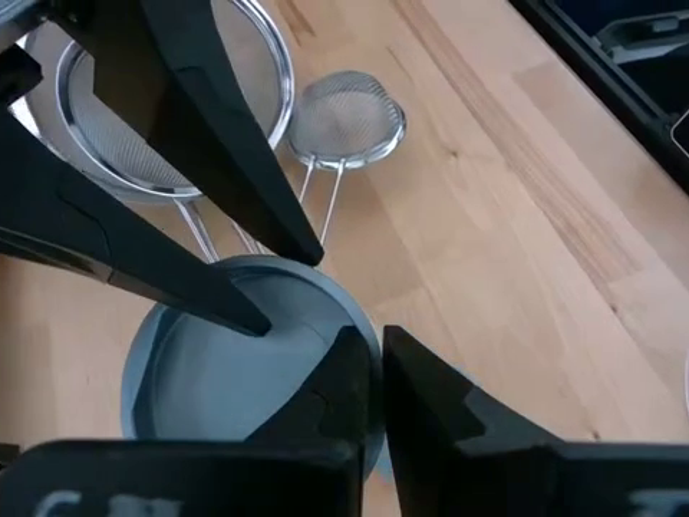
How far does pixel [412, 309] sit from pixel [587, 421]? I need it in inches. Leave out the unit.
Answer: 4.3
Which has the larger depth value, pixel [286, 302] or pixel [127, 147]?
Answer: pixel [127, 147]
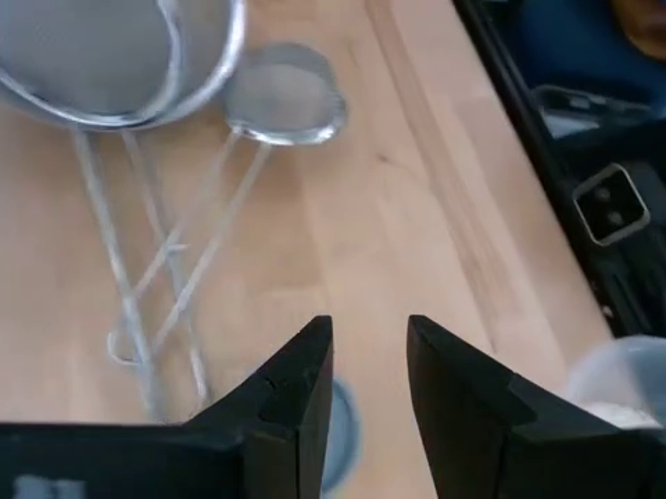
How far does pixel [54, 173] sit from pixel [21, 291]? I need it in inches. Leave out the unit.
Answer: 3.0
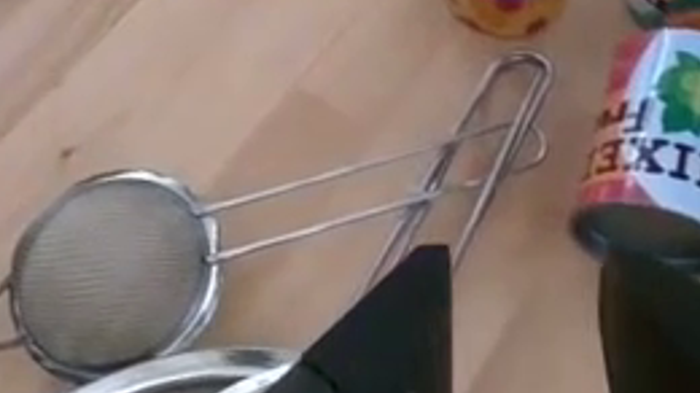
How far does pixel [257, 286] sit from pixel [321, 248]? I need it in inches. Leave out the unit.
Answer: 1.2
